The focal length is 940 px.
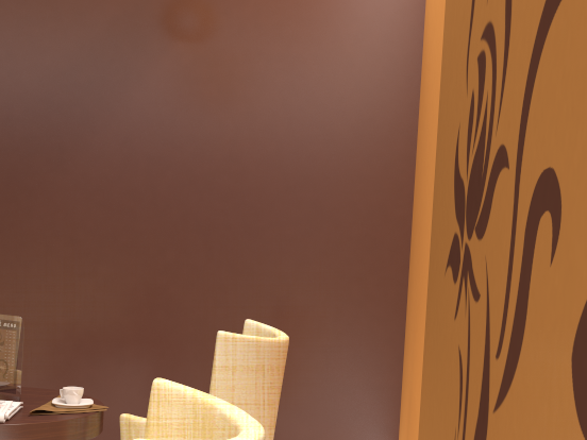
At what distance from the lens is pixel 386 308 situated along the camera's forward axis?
4958 millimetres

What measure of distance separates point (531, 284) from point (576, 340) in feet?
1.01

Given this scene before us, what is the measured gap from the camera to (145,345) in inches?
197

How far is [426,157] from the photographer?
4014 mm

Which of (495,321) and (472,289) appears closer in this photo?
(495,321)

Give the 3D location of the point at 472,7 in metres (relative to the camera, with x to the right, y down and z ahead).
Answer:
(0.46, -0.54, 2.44)

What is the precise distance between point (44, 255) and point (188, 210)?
0.80 meters

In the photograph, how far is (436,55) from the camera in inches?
150

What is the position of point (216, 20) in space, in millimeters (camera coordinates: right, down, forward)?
(-407, -1054, 5071)

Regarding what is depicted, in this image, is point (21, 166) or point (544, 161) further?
point (21, 166)

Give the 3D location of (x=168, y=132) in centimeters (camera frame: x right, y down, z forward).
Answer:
(-66, -46, 506)

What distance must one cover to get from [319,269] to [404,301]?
0.48 m

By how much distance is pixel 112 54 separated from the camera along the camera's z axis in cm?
507

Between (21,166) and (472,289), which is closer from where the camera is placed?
(472,289)

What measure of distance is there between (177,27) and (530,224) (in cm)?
398

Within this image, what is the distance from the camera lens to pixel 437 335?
286cm

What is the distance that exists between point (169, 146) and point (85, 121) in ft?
1.52

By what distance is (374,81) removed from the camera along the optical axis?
16.4ft

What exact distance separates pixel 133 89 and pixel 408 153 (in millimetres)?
1499

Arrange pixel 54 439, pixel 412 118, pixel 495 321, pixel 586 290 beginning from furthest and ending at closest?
pixel 412 118, pixel 54 439, pixel 495 321, pixel 586 290

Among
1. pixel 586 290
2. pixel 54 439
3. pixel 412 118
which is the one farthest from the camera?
pixel 412 118

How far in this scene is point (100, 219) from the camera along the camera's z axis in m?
5.04

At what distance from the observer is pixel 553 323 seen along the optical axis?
1142mm
